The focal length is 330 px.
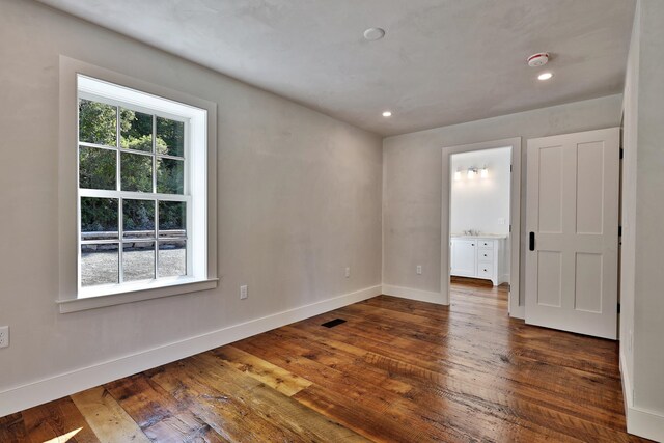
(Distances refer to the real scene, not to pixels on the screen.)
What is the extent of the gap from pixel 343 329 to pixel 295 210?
1.42m

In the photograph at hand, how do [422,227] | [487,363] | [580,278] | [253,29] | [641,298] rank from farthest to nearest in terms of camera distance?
1. [422,227]
2. [580,278]
3. [487,363]
4. [253,29]
5. [641,298]

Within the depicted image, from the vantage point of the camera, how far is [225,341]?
3.03 meters

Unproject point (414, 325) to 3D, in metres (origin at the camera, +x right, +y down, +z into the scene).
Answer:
(0.92, 1.16, 3.64)

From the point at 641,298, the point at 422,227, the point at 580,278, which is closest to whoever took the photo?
the point at 641,298

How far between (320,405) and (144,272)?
1.76 meters

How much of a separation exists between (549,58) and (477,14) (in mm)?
996

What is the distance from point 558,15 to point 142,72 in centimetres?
291

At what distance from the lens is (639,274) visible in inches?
70.7

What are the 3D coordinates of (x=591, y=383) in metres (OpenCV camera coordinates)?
(1.87, 1.17, 2.35)

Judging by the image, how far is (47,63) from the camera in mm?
2055

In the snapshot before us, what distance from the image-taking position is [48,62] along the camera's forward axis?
6.75 feet

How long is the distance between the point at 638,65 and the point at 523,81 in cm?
132

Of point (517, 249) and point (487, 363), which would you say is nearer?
point (487, 363)

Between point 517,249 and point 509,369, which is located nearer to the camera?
point 509,369

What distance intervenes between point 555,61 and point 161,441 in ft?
12.5

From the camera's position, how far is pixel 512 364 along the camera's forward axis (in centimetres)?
267

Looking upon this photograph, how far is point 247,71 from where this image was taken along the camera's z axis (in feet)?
9.50

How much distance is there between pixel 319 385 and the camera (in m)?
2.31

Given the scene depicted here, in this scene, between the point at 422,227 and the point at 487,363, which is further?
the point at 422,227

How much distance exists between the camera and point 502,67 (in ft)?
9.14

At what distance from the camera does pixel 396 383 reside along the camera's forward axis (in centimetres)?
234

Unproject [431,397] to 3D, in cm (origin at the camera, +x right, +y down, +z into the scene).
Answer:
(65, 116, 215)
